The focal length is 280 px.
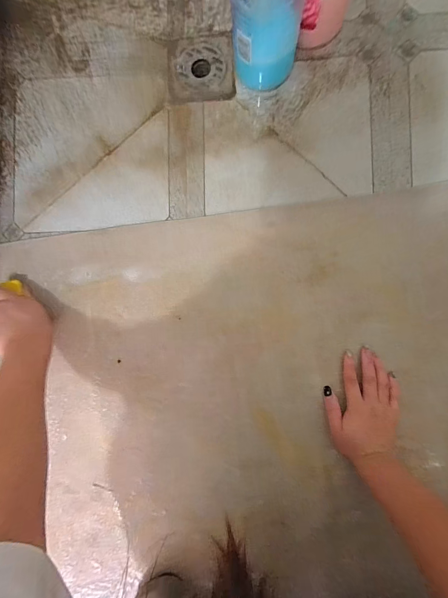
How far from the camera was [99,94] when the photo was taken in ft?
1.448

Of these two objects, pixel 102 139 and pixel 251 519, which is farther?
pixel 102 139

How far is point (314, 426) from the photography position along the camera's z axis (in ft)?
1.283

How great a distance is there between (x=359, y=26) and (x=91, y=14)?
1.370 feet

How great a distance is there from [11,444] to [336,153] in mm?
537

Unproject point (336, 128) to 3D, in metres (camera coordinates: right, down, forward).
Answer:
(0.166, -0.253, 0.417)

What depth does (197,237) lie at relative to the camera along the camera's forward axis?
0.419 meters

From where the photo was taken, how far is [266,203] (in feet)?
1.358

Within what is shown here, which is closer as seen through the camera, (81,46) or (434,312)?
(434,312)

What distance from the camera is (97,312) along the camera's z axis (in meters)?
0.424

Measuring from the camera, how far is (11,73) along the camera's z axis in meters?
0.452

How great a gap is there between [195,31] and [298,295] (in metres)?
0.442

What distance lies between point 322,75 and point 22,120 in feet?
1.548

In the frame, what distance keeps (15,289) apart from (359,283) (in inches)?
19.80

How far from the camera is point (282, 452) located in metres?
0.395

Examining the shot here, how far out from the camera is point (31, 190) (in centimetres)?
44.1

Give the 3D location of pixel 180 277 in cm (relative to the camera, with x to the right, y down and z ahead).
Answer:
(-6.5, -3.2, 41.7)

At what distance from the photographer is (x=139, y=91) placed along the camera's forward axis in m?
0.437

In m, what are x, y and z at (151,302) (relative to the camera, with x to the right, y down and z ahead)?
(-0.109, 0.006, 0.421)

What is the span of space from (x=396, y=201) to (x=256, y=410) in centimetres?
36.2
